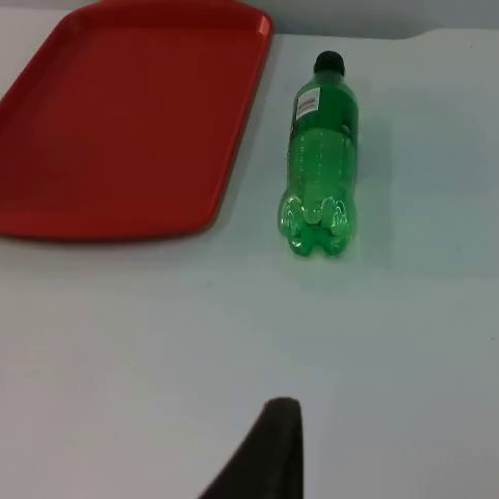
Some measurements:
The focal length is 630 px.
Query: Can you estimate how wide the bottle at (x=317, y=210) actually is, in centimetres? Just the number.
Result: 6
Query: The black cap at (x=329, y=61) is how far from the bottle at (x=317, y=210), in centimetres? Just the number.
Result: 21
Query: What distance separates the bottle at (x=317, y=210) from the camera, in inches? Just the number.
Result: 19
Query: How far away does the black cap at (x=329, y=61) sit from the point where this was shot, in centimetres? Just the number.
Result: 61
